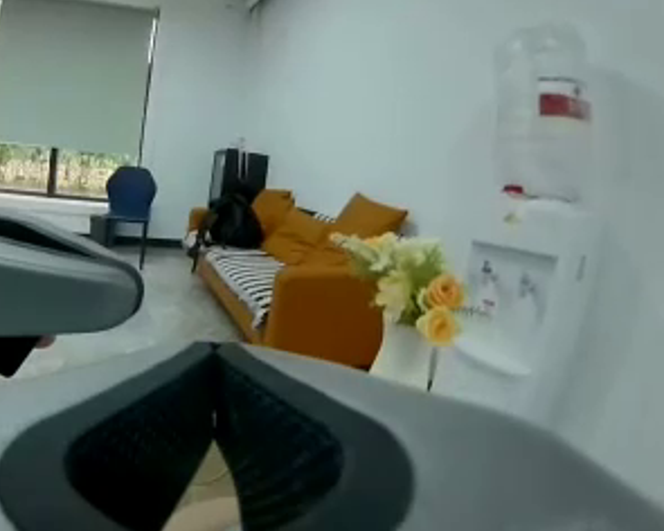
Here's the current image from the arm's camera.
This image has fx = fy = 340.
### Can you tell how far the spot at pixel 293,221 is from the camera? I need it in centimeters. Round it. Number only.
222

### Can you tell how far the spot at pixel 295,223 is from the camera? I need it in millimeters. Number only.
2174

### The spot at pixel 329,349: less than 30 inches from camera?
no

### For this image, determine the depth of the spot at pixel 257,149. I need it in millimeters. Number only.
3135

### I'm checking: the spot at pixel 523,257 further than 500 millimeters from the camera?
yes

